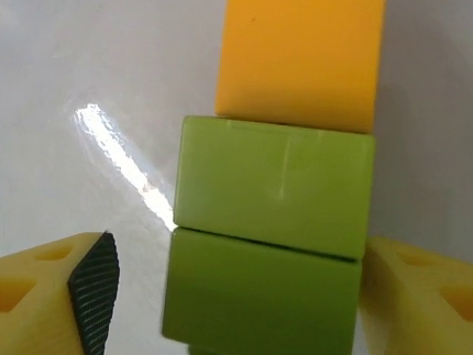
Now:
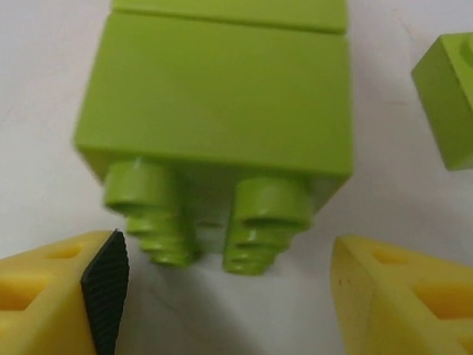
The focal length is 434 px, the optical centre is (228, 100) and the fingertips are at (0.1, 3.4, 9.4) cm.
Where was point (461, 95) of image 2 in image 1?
out of view
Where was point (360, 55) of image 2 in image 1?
[459, 56]
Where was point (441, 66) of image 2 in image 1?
out of view
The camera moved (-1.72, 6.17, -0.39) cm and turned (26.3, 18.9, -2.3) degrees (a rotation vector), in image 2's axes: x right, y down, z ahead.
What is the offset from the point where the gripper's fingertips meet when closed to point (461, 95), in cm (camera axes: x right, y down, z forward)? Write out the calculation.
Match in image 1: out of view, so can't triangulate
Estimated depth ~ 10.7 cm
Right of the camera = (x - centre x) * depth / focal length = (461 - 228) * 10.7 / 434 = 5.7 cm
Down from the camera = (y - centre y) * depth / focal length = (95 - 100) * 10.7 / 434 = -0.1 cm
Offset = (right, down, depth) - fingertips = (5.7, -0.1, 10.7) - (0.1, 3.4, 9.4) = (5.6, -3.5, 1.3) cm
Would the fingertips close on that exact spot? no
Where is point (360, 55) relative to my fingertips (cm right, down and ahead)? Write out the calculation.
Match in image 1: (459, 56)
Lens distortion: small
With the camera's turn undone = (459, 56) rotated by (-26.3, -18.9, 2.3) degrees = (302, 264)
Disparity in y = 264 - 55 = 209 px
Pixels from centre = 264 - 100 = 164 px
Depth = (focal length * move down - pixels from centre * move ahead) / disparity = (434 * 6.17 - 164 * (-0.39)) / 209 = (2677.78 - (-63.96)) / 209 = 2741.74 / 209 = 13.1 cm
Right of the camera = (x - centre x) * depth / focal length = (360 - 228) * 13.1 / 434 = 4.0 cm
Down from the camera = (y - centre y) * depth / focal length = (55 - 100) * 13.1 / 434 = -1.4 cm
Offset = (right, down, depth) - fingertips = (4.0, -1.4, 13.1) - (0.1, 3.4, 9.4) = (3.9, -4.8, 3.7) cm
Would the fingertips close on that exact spot? no
